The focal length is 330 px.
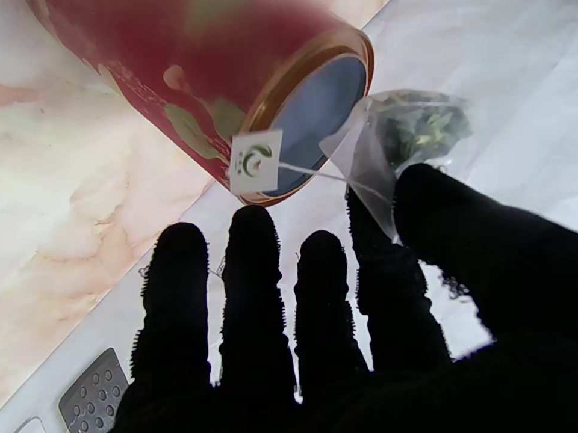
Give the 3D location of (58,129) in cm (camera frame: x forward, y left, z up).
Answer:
(25.6, 17.1, 6.5)

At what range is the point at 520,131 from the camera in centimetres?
37.5

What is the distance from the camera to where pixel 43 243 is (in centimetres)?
31.3

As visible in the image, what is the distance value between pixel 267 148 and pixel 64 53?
18.5 centimetres

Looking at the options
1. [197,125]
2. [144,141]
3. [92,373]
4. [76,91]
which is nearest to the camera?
[197,125]

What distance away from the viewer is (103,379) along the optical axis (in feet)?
1.336

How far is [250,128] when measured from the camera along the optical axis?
126mm

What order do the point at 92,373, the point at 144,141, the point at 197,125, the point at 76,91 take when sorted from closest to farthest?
the point at 197,125 → the point at 76,91 → the point at 144,141 → the point at 92,373

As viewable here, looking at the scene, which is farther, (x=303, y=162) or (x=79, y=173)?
(x=79, y=173)

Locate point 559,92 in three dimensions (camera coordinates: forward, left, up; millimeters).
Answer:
(384, -340, 156)

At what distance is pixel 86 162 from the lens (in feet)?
0.960

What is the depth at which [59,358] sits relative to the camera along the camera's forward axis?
42.8cm

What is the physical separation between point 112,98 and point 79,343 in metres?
0.320

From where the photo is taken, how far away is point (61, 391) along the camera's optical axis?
419 millimetres

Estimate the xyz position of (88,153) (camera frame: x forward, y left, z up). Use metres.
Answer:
(0.288, 0.168, 0.053)

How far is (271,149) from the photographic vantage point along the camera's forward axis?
13.8 centimetres

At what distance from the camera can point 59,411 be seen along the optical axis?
0.413 meters

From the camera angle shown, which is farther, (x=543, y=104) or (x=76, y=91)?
(x=543, y=104)

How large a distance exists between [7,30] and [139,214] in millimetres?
219

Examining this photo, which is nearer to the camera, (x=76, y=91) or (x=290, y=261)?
(x=76, y=91)

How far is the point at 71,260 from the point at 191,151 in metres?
0.281

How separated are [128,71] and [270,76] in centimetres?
7.2

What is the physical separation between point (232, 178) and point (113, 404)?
38.9cm
